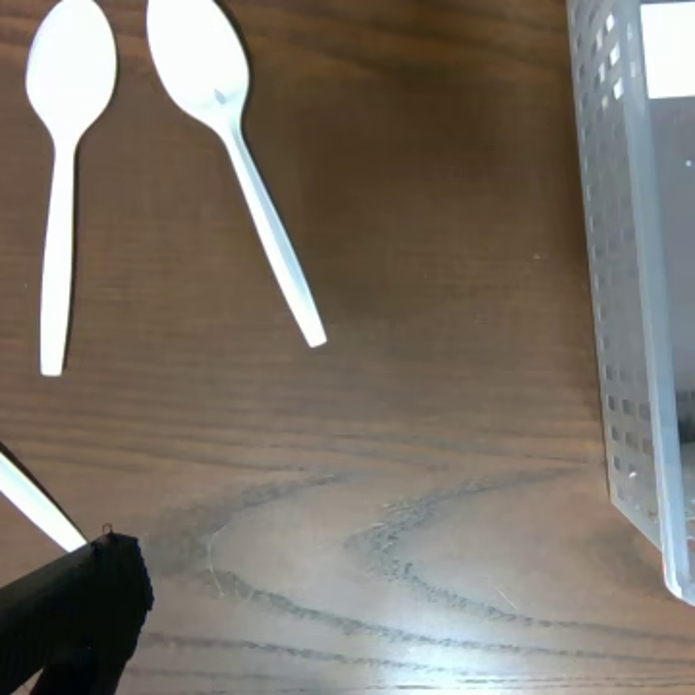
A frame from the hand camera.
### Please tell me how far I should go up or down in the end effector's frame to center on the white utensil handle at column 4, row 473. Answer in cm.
Down 9.9 cm.

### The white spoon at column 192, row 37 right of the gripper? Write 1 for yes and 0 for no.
0

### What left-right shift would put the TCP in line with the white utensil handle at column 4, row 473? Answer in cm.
Left 18.9 cm.

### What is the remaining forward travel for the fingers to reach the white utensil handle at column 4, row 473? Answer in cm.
15.2 cm.

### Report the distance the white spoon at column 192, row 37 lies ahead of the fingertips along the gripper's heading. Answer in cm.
24.1 cm.

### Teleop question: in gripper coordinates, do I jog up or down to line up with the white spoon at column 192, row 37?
Up.

